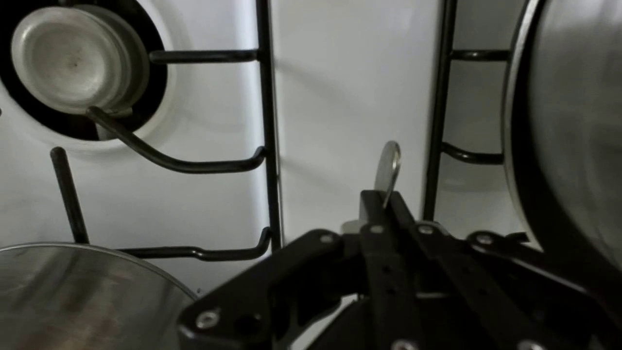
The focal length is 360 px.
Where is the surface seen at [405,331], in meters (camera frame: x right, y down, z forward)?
(0.019, 0.032, 0.073)

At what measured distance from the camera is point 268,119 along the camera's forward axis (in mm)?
216

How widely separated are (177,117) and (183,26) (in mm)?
56

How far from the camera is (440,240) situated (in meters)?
0.121

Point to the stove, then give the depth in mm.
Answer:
(347, 111), 216 mm

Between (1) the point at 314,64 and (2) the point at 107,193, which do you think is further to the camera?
(2) the point at 107,193

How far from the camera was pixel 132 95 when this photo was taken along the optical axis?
0.749 ft

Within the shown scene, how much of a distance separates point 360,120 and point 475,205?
0.349 ft

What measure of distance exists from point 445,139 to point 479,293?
0.159 metres

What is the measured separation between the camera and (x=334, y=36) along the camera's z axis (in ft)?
0.662

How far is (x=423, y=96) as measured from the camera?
0.216 metres

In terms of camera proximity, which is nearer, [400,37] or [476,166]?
[400,37]

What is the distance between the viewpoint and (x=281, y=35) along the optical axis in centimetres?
20.0

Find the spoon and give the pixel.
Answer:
[388,168]

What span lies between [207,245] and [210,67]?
12.3 centimetres

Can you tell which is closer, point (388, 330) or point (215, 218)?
point (388, 330)

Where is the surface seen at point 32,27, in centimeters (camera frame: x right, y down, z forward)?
(-15.5, -8.2, 19.6)

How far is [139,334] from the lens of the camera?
0.628 ft

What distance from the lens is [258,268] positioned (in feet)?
0.343
